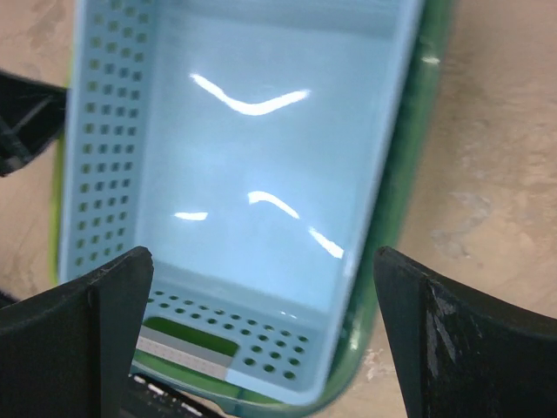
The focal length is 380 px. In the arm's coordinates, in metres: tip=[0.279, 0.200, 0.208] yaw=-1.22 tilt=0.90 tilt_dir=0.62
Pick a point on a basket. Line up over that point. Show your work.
Basket: pixel (250, 333)
Going straight down, the gripper lands at: (329, 226)
Error right in the picture: about -0.058 m
Error up in the picture: about -0.084 m
Picture right, in the arm's axes = (cos(yaw), sin(yaw)) = (cos(-1.22), sin(-1.22)) = (0.344, -0.939)
Picture up, in the arm's axes = (-sin(yaw), cos(yaw)) = (0.939, 0.344)
Move = error right * picture right + error up * picture up = -0.058 * (0.344, -0.939) + (-0.084) * (0.939, 0.344) = (-0.099, 0.026) m
Goal = tip + move = (0.279, 0.200) + (-0.099, 0.026) = (0.180, 0.226) m
Length of the move = sqrt((-0.099)^2 + 0.026^2) = 0.102 m
Lined up already (within 0.02 m)? 0.102 >= 0.02, so no
